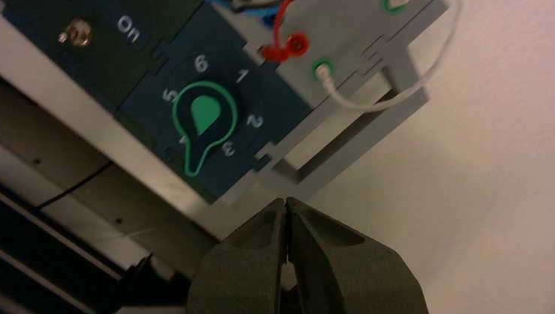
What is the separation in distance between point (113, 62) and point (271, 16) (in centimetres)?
11.3

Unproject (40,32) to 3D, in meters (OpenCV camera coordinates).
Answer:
(-0.164, -0.086, 0.211)

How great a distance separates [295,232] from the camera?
119 millimetres

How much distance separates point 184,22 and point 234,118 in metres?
0.071

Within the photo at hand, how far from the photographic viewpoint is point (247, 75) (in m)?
0.209

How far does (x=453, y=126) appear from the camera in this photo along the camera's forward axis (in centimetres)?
29.1

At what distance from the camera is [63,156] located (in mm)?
475

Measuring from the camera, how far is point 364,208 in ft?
1.078

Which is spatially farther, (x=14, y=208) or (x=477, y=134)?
(x=14, y=208)

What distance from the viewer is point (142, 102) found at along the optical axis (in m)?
0.222

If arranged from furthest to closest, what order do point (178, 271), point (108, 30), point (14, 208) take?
1. point (178, 271)
2. point (14, 208)
3. point (108, 30)

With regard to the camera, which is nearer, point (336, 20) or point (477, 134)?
point (336, 20)

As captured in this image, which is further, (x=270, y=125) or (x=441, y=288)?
(x=441, y=288)

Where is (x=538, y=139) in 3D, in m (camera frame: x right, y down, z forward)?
(0.233, -0.016, 0.288)

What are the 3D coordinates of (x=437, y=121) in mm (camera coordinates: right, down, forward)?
(145, -32, 290)

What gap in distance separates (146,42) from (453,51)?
0.245 m

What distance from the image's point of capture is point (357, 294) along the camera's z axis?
0.232 feet

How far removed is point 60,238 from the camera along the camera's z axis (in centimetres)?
35.7

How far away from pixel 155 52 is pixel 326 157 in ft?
0.449

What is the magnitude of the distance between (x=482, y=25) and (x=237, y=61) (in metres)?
0.207

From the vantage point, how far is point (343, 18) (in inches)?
7.57

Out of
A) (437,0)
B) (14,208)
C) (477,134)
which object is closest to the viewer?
(437,0)

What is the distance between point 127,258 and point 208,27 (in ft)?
1.296
